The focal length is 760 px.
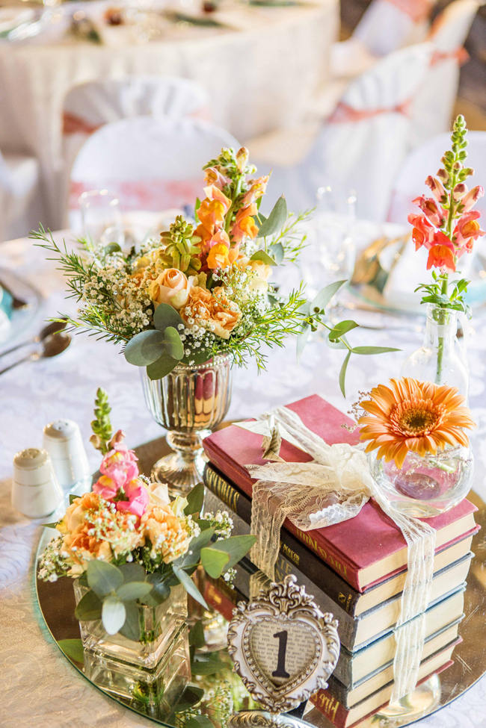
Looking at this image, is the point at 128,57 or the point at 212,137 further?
the point at 128,57

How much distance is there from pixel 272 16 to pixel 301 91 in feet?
1.33

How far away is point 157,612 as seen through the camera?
0.80m

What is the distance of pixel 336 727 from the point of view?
0.81 m

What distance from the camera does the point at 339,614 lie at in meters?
0.83

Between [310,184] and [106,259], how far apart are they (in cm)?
215

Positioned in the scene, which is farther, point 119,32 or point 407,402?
point 119,32

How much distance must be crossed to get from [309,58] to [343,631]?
370 cm

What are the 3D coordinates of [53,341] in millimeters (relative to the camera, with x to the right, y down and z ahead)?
(-370, -44, 1488)

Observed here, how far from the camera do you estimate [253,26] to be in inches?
144

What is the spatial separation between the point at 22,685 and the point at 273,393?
0.69 metres

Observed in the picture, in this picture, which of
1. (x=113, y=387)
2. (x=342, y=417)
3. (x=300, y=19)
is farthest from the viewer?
(x=300, y=19)

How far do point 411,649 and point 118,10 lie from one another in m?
3.61

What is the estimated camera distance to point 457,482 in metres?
0.86

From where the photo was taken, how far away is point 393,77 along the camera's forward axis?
288 centimetres

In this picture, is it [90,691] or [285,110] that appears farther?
[285,110]

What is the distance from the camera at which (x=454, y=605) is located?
938 mm

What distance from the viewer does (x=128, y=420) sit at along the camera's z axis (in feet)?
4.35

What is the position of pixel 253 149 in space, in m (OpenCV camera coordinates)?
(0.05, -1.02, 3.62)

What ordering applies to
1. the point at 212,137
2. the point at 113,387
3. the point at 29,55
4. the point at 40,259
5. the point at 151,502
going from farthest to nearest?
the point at 29,55 > the point at 212,137 > the point at 40,259 > the point at 113,387 > the point at 151,502

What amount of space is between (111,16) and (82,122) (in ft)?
3.85

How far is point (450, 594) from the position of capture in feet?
3.07

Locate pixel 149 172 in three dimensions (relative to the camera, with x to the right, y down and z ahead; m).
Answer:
(-0.29, -0.60, 2.39)
